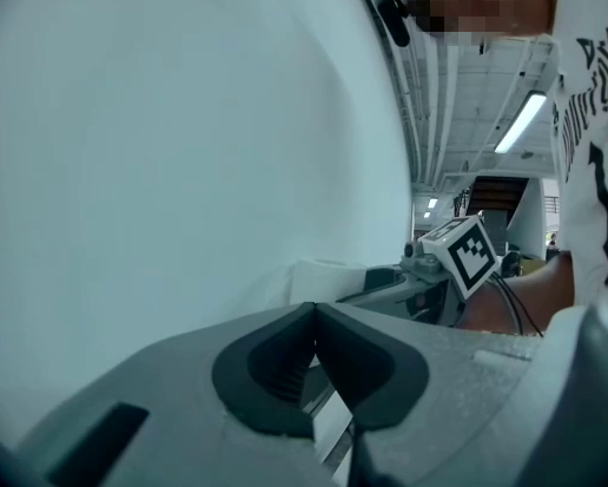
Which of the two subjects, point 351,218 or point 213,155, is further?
point 351,218

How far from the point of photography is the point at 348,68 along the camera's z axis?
32.9cm

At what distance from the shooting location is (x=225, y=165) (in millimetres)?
147

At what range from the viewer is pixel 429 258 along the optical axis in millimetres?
179

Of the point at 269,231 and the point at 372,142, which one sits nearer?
the point at 269,231

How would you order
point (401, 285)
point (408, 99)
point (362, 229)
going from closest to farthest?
1. point (401, 285)
2. point (362, 229)
3. point (408, 99)

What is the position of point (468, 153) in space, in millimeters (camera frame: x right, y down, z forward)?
(2781, -1433, 2064)

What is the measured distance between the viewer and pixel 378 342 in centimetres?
6.9

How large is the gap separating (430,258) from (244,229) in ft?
0.683

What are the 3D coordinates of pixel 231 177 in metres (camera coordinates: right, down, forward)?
(-0.069, -0.061, 0.154)

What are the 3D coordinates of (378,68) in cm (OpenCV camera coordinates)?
(39.4, -92.1, 63.1)

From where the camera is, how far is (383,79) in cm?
72.6

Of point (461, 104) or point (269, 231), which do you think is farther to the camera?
point (461, 104)

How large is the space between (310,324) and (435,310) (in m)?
0.156

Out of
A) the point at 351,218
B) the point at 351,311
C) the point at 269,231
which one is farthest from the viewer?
the point at 351,218

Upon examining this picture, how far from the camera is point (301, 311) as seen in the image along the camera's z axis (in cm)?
10.2

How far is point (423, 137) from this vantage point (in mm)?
1754

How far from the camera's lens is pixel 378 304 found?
0.165m

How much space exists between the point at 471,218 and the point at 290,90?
10.92 inches

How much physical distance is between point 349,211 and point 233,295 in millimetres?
319

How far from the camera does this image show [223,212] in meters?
0.155

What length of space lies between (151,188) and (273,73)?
0.641 feet

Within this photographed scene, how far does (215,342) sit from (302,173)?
0.227 meters
